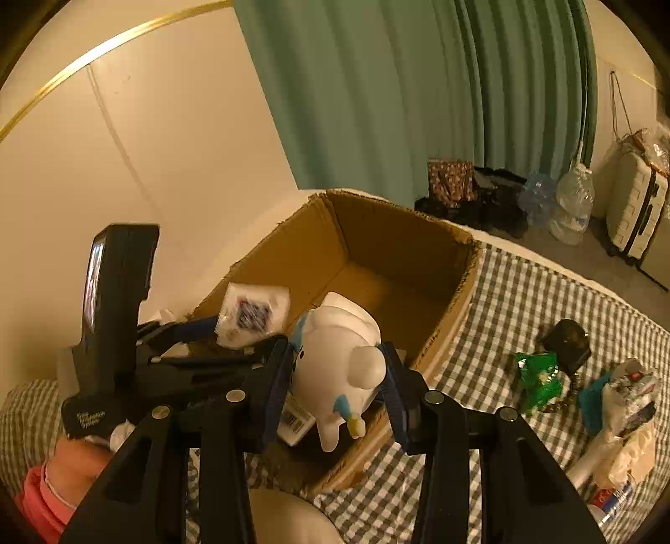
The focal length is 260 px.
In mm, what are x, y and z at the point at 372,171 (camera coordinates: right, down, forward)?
(134, -392, 863)

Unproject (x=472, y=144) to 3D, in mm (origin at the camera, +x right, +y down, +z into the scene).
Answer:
(987, -980, 1465)

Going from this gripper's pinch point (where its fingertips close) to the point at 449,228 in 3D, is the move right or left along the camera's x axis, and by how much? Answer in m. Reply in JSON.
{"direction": "right", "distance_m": 0.108}

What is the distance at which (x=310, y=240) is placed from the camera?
336mm

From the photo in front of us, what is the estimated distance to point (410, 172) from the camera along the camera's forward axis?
41.07 inches

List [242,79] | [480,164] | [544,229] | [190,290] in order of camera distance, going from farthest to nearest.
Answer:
[480,164] → [544,229] → [190,290] → [242,79]

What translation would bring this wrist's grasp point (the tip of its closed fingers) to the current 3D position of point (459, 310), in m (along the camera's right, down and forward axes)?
(0.102, -0.012, 0.065)

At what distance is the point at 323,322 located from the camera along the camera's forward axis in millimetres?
117

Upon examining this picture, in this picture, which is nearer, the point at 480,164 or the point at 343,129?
the point at 343,129

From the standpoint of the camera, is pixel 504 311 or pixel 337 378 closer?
pixel 337 378

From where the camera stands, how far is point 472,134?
1417 millimetres

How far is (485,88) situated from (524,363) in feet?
5.97

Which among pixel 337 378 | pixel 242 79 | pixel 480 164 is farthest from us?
pixel 480 164

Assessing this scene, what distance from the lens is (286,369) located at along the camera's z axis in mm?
102

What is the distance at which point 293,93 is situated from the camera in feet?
1.86

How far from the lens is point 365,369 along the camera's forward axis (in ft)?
0.31

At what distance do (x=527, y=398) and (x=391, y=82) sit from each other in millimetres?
1003

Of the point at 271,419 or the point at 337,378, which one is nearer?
the point at 271,419

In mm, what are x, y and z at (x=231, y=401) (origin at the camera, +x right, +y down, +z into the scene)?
(-34, 39, 72)

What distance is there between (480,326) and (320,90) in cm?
70.2

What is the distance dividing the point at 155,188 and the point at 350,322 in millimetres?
464

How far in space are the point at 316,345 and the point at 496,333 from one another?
0.940 ft

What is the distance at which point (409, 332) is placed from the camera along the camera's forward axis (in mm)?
313

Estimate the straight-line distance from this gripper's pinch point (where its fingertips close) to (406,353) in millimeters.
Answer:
193

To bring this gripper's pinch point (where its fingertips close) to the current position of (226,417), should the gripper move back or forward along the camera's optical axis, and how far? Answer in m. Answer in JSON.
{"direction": "back", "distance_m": 0.065}

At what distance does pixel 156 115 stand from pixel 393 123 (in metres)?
0.80

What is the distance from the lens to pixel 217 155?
0.43 m
